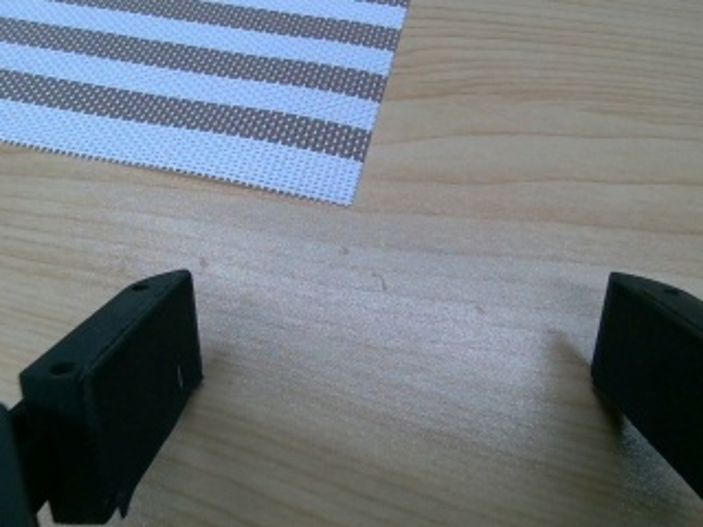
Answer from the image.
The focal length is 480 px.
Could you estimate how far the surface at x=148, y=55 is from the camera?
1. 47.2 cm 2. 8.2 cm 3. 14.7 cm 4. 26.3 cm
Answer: 3
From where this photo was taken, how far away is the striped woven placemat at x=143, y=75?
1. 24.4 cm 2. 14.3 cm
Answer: 2
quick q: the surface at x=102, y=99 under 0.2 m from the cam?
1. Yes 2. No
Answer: 1
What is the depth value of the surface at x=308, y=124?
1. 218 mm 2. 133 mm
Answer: 2
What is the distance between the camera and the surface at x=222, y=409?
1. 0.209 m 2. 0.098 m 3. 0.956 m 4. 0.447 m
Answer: 2
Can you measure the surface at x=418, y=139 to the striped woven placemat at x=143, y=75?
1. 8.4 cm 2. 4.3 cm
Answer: 1
